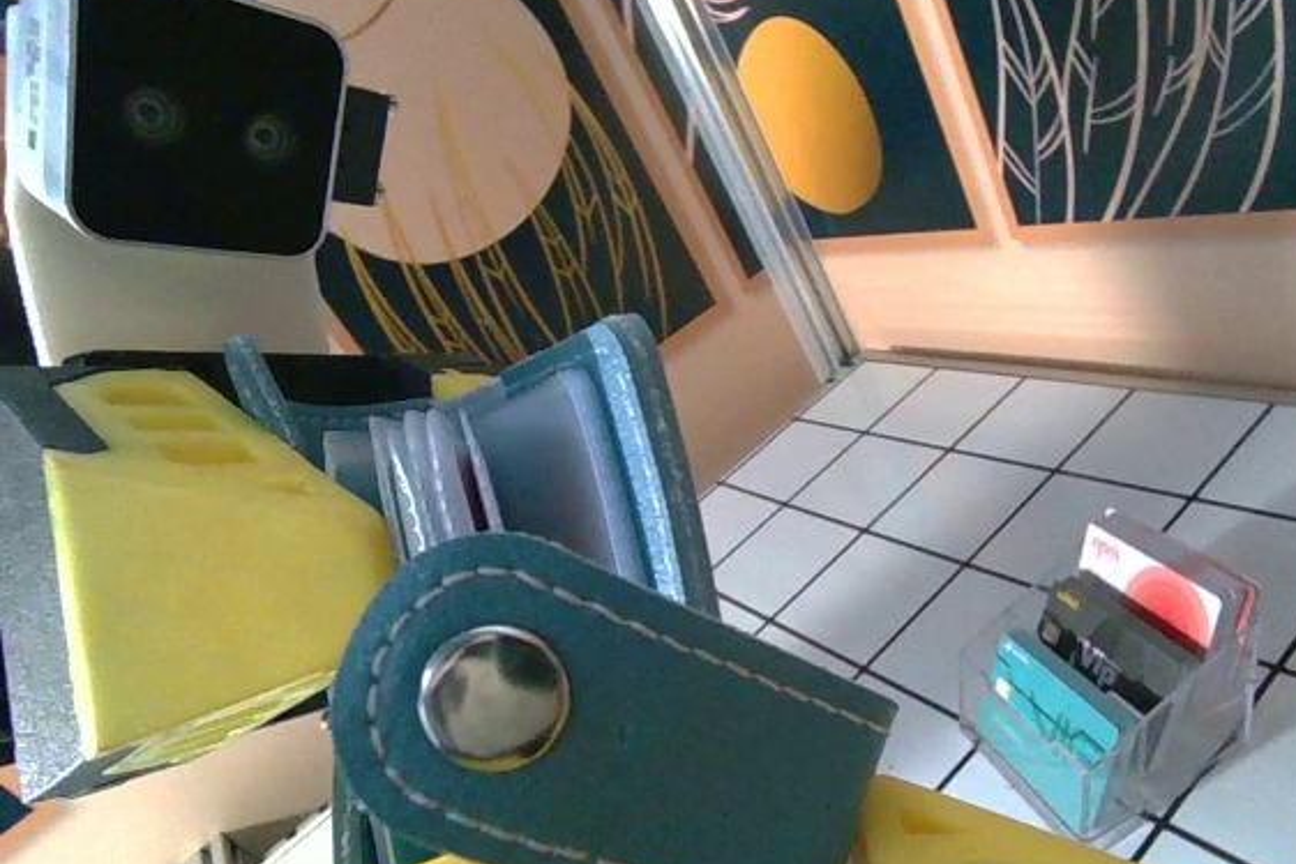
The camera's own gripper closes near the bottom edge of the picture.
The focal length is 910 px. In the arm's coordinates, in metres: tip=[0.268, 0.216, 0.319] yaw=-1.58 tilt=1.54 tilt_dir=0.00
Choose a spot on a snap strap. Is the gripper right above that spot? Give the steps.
Snap strap: at (621, 736)
Going straight down, the gripper lands: below the image
Gap right in the image ≈ 0.001 m
Gap up in the image ≈ -0.015 m (as if seen from straight overhead; perspective puts the point's pixel above the landing spot)
Image right, in the arm's axes = (cos(yaw), sin(yaw)) = (cos(-1.58), sin(-1.58)) = (-0.009, -1.000)
Image up, in the arm's axes = (-sin(yaw), cos(yaw)) = (1.000, -0.009)
Move = gap right * image right + gap up * image up = 0.001 * (-0.009, -1.000) + (-0.015) * (1.000, -0.009) = (-0.015, -0.001) m
New position = tip + move = (0.268, 0.216) + (-0.015, -0.001) = (0.253, 0.215) m
Distance to move = sqrt((-0.015)^2 + (-0.001)^2) = 0.015 m
Lined up (within 0.02 m)? 0.015 < 0.02, so yes
